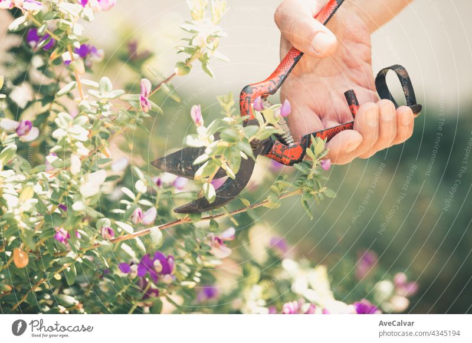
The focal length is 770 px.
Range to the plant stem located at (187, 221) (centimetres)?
Roughly 53.6 centimetres.

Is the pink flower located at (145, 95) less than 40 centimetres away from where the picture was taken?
Nope.

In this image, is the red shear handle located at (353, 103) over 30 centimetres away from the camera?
Yep.

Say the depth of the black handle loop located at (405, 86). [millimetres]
Roughly 599 millimetres.

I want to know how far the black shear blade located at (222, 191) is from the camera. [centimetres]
Roughly 53.3 centimetres.

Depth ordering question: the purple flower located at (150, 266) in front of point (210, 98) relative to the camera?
Yep.

